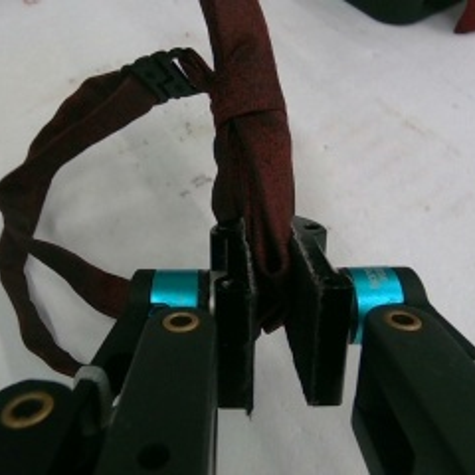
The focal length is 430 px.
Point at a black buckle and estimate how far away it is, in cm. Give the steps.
Position in the image: (157, 72)
Edge pixels: (156, 54), (165, 101)
Size in pixels = √((165 - 156)² + (101 - 54)²) = 48 px
Physical size ≈ 1.3 cm
Depth = focal length × physical size / size in pixels = 430 × 1.3 / 48 = 11.6 cm
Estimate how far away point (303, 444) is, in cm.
12.9
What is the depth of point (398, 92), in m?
0.213
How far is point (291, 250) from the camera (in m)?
0.097
